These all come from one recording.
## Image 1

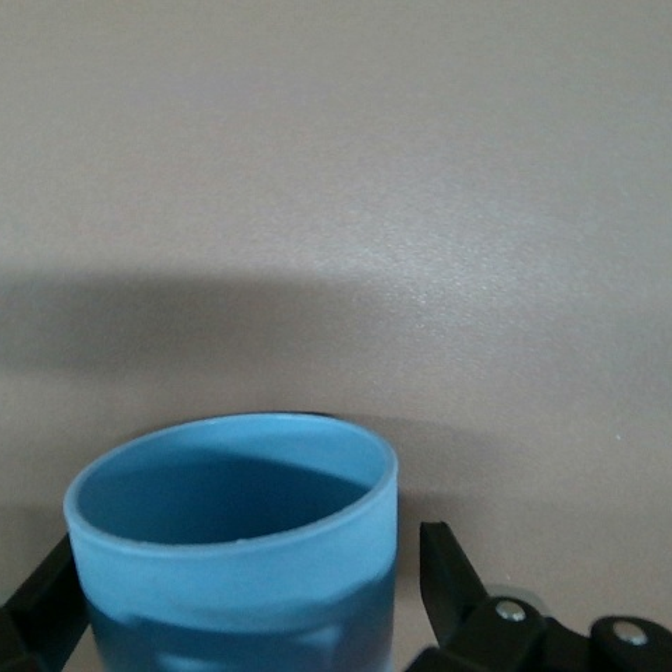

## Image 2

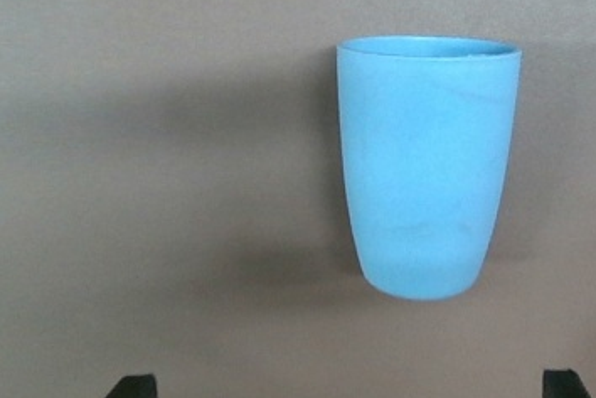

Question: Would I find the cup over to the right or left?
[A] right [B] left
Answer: [A] right

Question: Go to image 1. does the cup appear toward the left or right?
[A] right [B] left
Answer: [B] left

